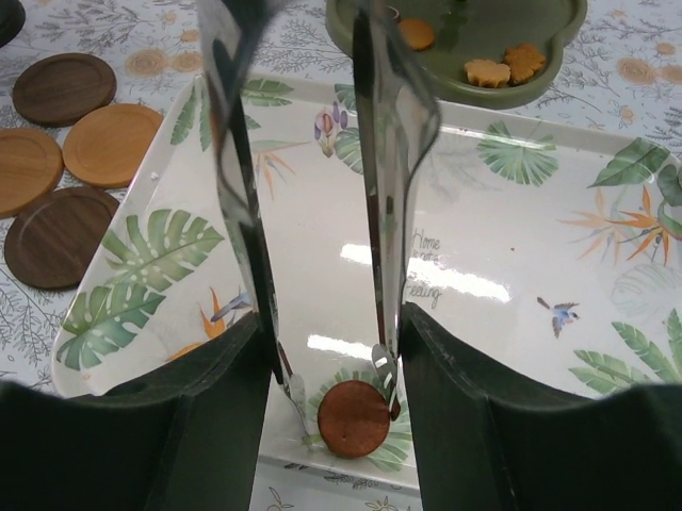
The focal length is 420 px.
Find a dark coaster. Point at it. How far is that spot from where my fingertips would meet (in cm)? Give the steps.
Where the fingertips would meet: at (337, 314), depth: about 14.9 cm
Dark coaster: at (53, 238), depth: about 31.5 cm
Forward = object depth - fingertip depth = 31.5 - 14.9 = 16.6 cm
Right of the fingertips: about -21.7 cm
Down from the fingertips: about -3.5 cm
Distance = sqrt(forward^2 + right^2 + down^2) = sqrt(16.6^2 + (-21.7)^2 + (-3.5)^2) = 27.5 cm
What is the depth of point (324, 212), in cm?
33.2
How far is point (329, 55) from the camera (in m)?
0.420
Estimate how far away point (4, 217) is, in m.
0.327
